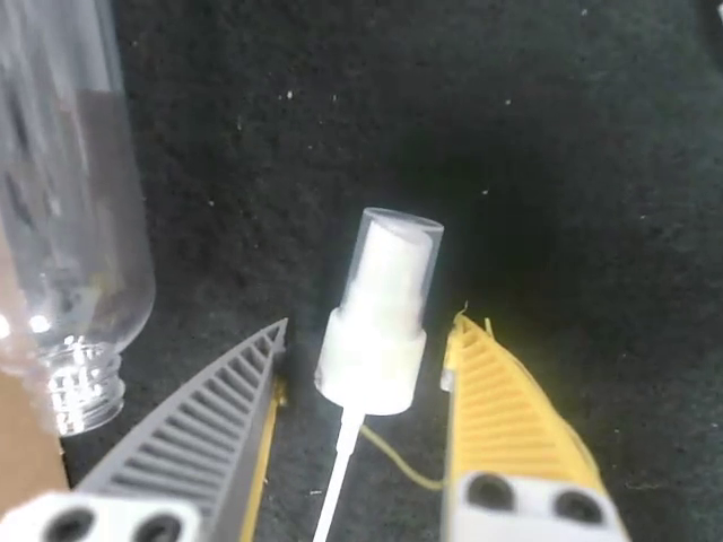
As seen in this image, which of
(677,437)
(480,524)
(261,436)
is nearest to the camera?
(480,524)

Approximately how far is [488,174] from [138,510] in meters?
0.096

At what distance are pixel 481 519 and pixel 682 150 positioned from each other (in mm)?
89

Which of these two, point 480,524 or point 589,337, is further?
point 589,337

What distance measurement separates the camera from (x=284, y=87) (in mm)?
124

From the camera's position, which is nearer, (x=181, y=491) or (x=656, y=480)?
(x=181, y=491)

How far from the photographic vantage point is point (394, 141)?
0.400ft

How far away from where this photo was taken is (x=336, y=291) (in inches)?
5.27

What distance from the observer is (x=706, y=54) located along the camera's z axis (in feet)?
0.345

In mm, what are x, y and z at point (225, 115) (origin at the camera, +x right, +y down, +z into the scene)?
(-30, -37, 128)

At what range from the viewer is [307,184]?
0.421ft

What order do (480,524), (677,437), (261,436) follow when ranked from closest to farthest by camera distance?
(480,524) < (261,436) < (677,437)

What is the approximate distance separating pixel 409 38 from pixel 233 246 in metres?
0.067

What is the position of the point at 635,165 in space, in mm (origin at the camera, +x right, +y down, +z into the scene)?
(63, -22, 113)

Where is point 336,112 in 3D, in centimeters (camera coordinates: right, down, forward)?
(-0.3, -3.6, 12.3)

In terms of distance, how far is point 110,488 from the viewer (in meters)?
0.080

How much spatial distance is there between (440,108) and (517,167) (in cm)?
2.2

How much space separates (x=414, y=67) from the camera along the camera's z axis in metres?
0.117

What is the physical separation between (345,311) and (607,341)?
64mm

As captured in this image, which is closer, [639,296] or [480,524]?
[480,524]

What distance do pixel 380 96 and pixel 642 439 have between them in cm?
10.6

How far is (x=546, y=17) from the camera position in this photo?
110 millimetres

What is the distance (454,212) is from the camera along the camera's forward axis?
123mm
